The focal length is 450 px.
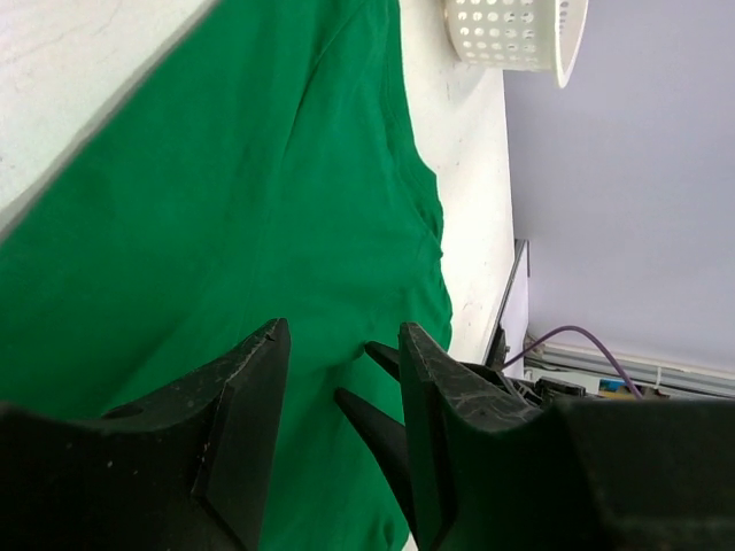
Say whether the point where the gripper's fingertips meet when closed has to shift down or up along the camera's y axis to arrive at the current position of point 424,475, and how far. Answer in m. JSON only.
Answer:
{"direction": "down", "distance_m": 0.026}

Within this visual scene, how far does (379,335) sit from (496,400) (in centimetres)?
20.9

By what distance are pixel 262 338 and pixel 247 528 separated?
47 millimetres

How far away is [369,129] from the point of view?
0.25 m

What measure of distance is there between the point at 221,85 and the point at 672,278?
788 mm

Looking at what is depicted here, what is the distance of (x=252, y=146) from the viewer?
0.17 meters

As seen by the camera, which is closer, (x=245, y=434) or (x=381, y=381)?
(x=245, y=434)

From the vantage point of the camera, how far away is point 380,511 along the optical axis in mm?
338

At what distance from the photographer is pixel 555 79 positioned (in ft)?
1.14

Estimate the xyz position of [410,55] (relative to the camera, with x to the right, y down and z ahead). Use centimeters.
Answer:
(3.5, -15.3, 30.5)

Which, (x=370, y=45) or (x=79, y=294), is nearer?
(x=79, y=294)

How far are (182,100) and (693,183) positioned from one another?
0.68m

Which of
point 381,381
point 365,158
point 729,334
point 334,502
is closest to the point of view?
point 365,158

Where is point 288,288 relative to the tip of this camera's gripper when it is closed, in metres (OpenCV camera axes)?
(-0.026, -0.013, 0.053)

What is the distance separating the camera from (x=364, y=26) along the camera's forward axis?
214mm

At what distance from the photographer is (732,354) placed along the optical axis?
0.77 metres

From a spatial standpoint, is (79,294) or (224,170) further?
(224,170)

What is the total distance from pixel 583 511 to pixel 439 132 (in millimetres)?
365

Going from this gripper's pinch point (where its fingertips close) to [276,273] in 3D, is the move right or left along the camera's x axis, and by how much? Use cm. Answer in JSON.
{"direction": "left", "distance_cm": 3.0}

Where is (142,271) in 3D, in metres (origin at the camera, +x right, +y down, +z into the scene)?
(-0.067, -0.003, 0.140)

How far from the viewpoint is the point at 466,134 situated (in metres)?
0.43

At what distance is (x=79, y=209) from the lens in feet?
0.41

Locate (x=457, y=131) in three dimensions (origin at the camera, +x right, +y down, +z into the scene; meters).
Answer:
(0.090, -0.135, 0.408)

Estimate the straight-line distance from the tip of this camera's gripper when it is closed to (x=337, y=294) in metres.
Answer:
0.09

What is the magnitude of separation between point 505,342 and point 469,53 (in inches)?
19.70

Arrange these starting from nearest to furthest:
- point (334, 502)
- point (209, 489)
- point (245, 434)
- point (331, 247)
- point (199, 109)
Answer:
point (209, 489) → point (245, 434) → point (199, 109) → point (331, 247) → point (334, 502)

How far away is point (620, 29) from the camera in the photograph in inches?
19.96
